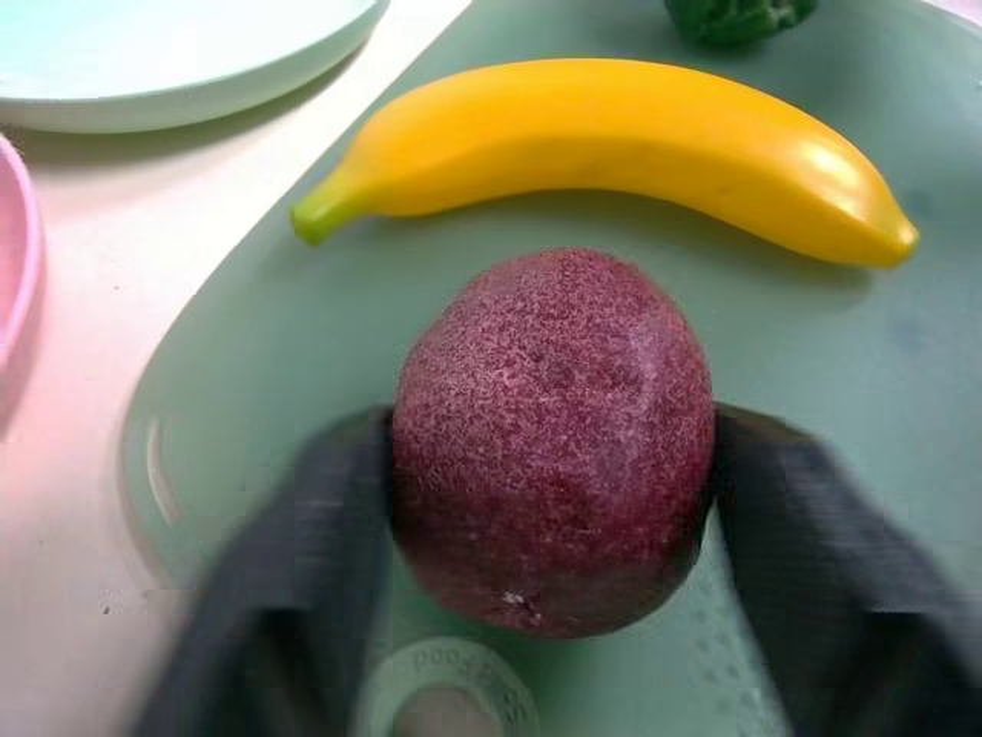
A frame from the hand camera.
Input: Am I right that the maroon fruit near [553, 438] is wider than 10 cm? (Y/N)
Output: N
